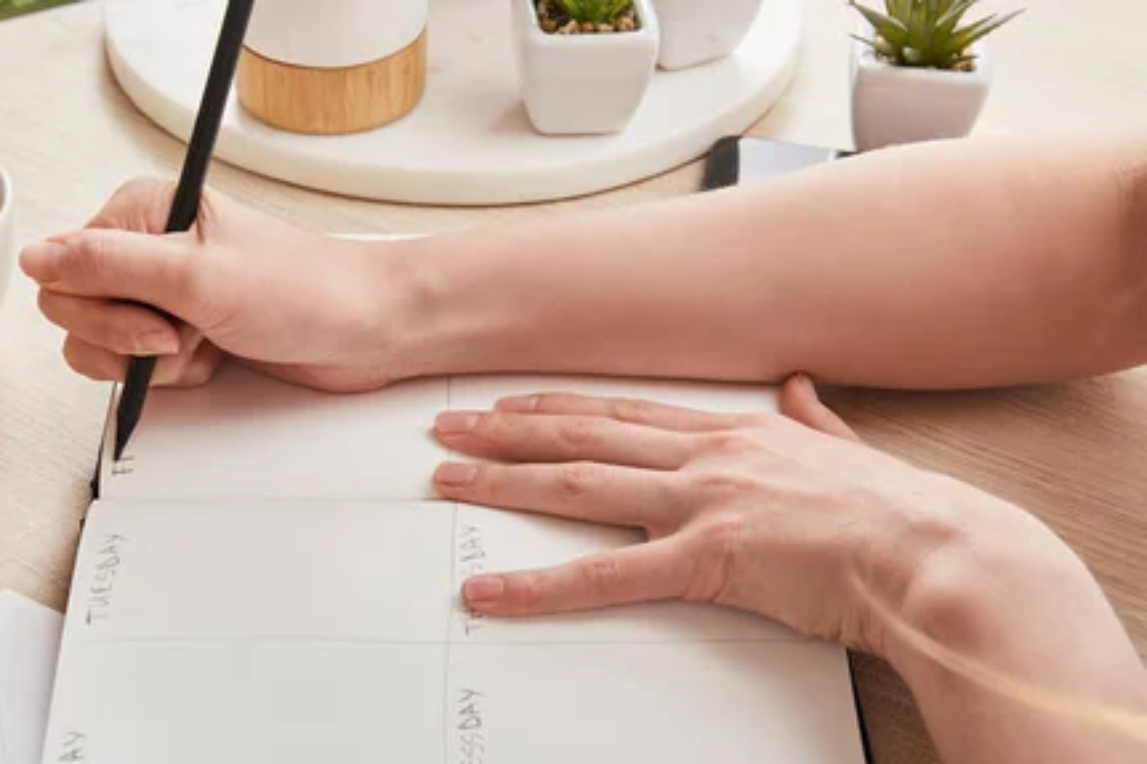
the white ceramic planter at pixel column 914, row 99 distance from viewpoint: 829 mm
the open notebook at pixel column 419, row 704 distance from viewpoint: 672 mm
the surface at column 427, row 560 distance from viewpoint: 707 mm
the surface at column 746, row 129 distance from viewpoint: 886 mm
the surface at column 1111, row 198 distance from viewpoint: 766 mm
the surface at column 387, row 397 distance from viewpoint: 770 mm
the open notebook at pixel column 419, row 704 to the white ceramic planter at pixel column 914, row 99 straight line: 314 mm
